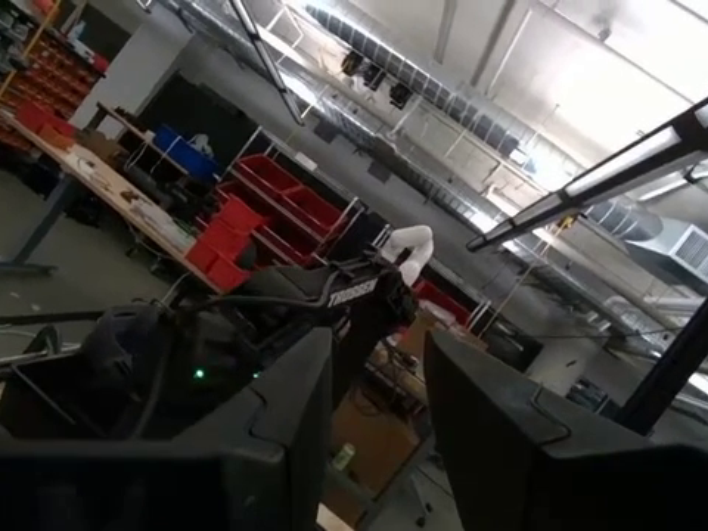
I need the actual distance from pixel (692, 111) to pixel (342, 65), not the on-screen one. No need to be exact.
3.4 metres
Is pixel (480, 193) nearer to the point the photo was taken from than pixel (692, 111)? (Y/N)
N
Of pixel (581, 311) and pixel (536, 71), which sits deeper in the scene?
pixel (581, 311)
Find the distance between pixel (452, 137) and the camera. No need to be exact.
4.4 metres
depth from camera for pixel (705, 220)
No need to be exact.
3.3 metres
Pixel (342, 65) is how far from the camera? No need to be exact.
4.5 metres
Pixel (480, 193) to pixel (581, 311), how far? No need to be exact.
1.6 metres
